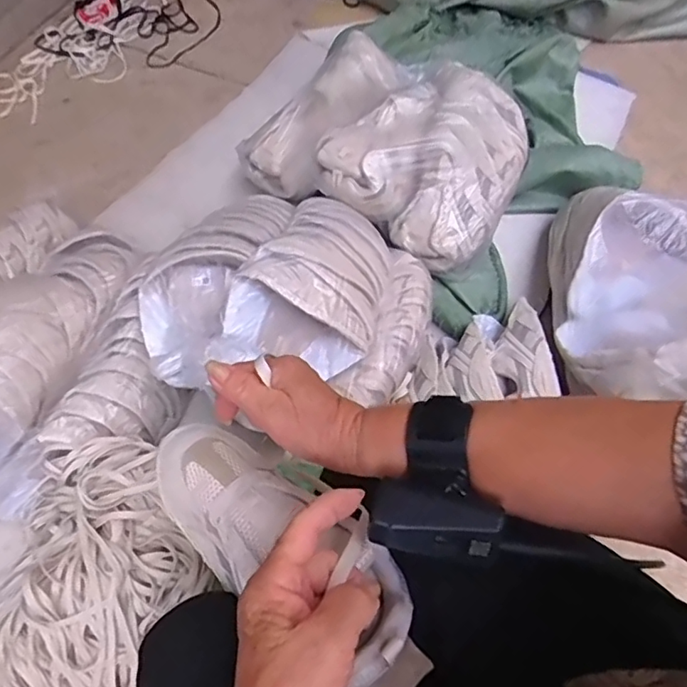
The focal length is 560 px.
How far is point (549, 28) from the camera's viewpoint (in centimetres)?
133.4

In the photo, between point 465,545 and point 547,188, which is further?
point 547,188

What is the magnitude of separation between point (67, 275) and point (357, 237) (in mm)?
416

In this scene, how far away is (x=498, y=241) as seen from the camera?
1.020m

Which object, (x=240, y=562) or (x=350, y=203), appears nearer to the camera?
(x=240, y=562)

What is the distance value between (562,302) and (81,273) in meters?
0.706

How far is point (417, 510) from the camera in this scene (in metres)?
0.302

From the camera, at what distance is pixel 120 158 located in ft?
3.748

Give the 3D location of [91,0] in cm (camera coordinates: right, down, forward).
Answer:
(-61.5, -83.8, 137.1)

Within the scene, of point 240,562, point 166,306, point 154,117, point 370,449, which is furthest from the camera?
point 154,117

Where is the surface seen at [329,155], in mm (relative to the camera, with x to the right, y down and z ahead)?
(-21, -292, 868)

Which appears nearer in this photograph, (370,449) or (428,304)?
(370,449)

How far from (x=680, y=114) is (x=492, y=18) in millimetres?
490

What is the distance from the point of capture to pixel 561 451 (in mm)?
288

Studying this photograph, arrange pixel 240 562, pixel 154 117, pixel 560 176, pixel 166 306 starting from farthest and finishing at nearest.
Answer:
pixel 154 117 > pixel 560 176 > pixel 166 306 > pixel 240 562

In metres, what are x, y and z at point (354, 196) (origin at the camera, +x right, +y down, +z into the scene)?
(0.017, -0.230, 0.875)

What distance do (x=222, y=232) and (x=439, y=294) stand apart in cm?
36.6

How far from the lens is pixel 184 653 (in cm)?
40.2

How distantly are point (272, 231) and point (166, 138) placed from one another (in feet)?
1.624

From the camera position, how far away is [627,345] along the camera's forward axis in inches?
28.09

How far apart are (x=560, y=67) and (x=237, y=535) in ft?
4.150

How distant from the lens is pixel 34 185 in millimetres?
1098

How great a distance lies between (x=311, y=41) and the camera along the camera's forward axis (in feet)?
4.376
